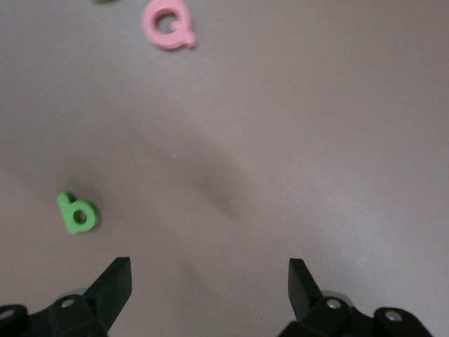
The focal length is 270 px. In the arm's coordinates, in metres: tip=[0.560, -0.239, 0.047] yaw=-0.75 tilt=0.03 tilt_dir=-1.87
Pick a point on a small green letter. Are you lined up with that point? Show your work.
Small green letter: pixel (80, 213)
Spot straight below the gripper: (213, 241)
Error right in the picture ≈ -0.104 m
Error up in the picture ≈ 0.025 m
Picture right, in the arm's axes = (cos(yaw), sin(yaw)) = (cos(-0.75), sin(-0.75)) = (0.732, -0.682)
Picture up, in the arm's axes = (-sin(yaw), cos(yaw)) = (0.682, 0.732)
Move = error right × picture right + error up × picture up = -0.104 × (0.732, -0.682) + 0.025 × (0.682, 0.732) = (-0.059, 0.089) m
New position = tip + move = (0.560, -0.239) + (-0.059, 0.089) = (0.501, -0.150) m
Distance to move = √((-0.059)² + 0.089²) = 0.107 m
Lined up (within 0.02 m)? 0.107 ≥ 0.02, so no
